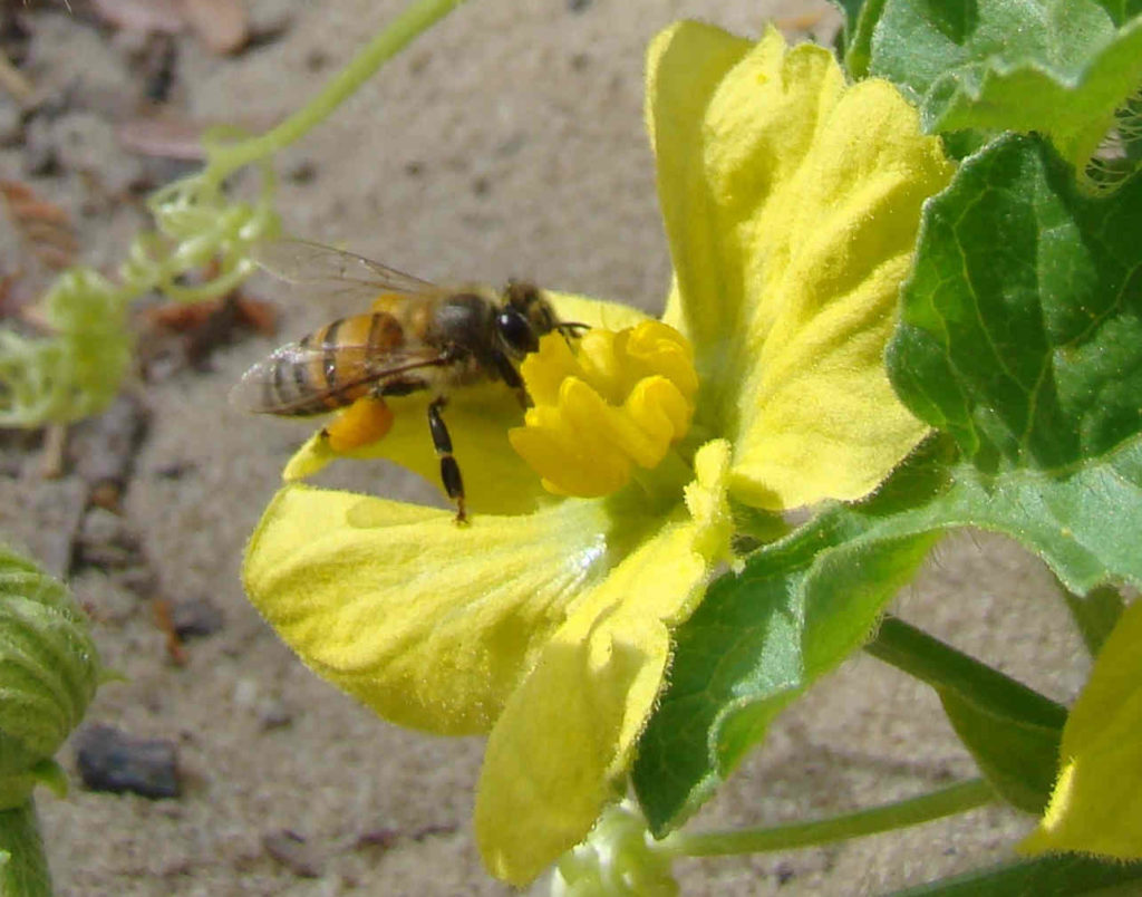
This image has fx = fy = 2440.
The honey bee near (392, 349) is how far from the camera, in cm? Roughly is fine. Approx. 10 cm
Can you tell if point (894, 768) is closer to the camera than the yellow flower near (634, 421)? No
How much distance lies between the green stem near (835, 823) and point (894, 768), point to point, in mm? Approx. 28 mm
